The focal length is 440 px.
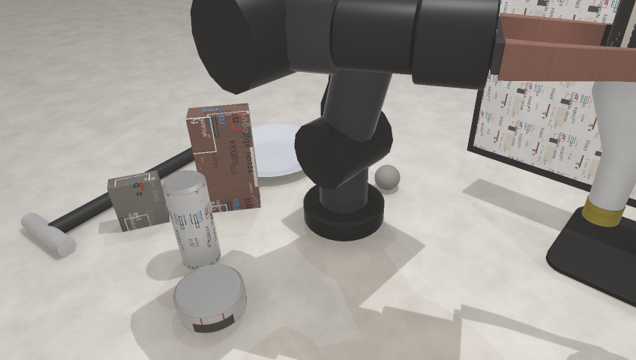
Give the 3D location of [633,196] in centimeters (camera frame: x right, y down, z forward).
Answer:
(39.5, 2.0, 55.1)

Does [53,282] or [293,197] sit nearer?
[53,282]

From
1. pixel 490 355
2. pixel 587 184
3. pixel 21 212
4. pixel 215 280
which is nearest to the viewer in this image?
pixel 490 355

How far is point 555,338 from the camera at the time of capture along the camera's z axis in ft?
1.630

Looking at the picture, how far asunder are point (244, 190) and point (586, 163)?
48.4 cm

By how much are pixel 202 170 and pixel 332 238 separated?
22.1 centimetres

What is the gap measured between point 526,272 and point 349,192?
25.8cm

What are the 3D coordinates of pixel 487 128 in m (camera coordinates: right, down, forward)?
(0.249, -0.076, 0.646)

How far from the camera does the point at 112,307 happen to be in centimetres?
55.4

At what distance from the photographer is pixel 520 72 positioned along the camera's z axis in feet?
1.024

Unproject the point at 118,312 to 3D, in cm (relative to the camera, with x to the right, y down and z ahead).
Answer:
(-24.8, 16.5, 54.8)

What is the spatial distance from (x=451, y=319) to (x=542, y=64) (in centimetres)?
32.8

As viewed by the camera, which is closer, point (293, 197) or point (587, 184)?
point (587, 184)

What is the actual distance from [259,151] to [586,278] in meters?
0.577

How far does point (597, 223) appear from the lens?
39.4 centimetres

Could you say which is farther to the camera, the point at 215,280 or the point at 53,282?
the point at 53,282

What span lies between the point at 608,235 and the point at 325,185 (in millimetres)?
406

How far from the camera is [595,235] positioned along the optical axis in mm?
623

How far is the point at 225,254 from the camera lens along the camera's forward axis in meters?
0.628

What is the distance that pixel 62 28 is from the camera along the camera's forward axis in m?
1.718

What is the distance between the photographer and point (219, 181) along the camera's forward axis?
26.74 inches

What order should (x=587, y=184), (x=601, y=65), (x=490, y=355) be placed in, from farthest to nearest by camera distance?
(x=587, y=184)
(x=490, y=355)
(x=601, y=65)

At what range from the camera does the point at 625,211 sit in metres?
0.679
